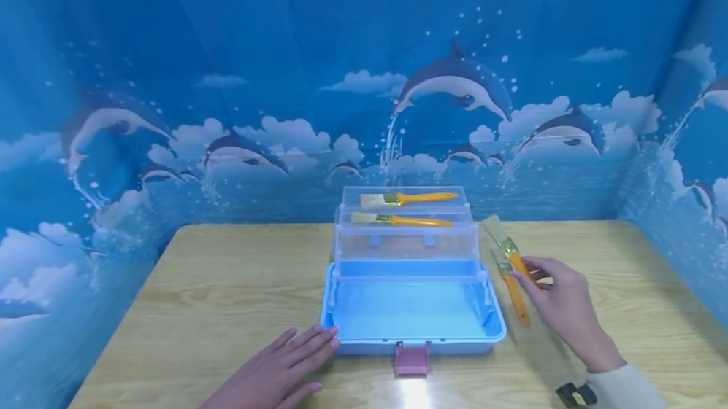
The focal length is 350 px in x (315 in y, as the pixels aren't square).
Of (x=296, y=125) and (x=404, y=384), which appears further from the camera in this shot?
(x=296, y=125)

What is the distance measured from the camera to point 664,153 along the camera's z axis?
2.066 ft

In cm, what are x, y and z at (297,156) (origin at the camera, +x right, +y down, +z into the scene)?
(-12.4, -9.9, 64.5)

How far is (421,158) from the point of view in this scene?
64.6cm

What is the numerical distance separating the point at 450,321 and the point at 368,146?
364 mm

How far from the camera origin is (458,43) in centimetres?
50.0

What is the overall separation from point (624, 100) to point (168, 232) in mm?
906

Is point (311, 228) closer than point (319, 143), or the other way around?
point (319, 143)

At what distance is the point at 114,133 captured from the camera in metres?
0.58

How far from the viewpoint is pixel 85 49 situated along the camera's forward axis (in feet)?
1.65

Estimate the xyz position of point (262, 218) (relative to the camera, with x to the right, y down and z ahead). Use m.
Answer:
(-0.221, 0.033, 0.767)

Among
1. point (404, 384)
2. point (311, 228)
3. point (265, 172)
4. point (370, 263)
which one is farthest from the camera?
point (311, 228)

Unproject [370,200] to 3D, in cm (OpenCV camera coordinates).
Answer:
(1.2, -0.9, 65.3)

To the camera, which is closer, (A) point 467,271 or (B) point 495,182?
(A) point 467,271

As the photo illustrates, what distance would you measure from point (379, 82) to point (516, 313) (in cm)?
48.3

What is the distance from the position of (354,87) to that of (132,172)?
436mm

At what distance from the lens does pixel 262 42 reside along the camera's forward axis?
506 millimetres

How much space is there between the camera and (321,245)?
72.4 cm

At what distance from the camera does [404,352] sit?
498mm

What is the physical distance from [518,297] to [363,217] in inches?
12.41

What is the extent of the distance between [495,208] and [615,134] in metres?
0.26

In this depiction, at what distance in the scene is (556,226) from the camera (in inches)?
29.79

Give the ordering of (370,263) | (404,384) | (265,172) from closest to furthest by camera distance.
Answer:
(404,384), (370,263), (265,172)
